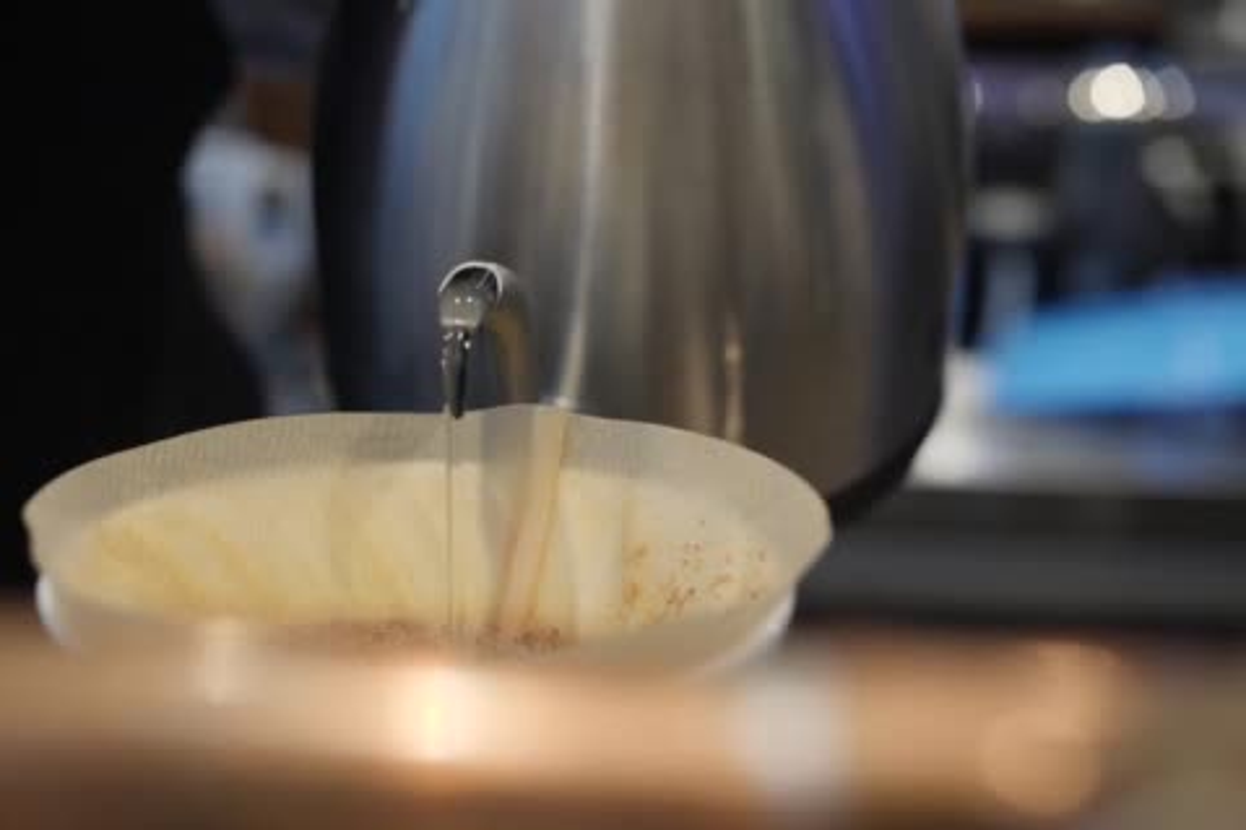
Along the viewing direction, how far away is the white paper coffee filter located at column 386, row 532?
Close to 14.6in.
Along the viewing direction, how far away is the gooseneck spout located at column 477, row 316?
Close to 14.6in.
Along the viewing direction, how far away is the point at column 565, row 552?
Close to 14.4in.
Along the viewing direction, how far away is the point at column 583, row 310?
Close to 17.9in.
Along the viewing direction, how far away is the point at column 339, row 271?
Close to 18.5in.
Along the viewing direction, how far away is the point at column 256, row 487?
Close to 14.4in.
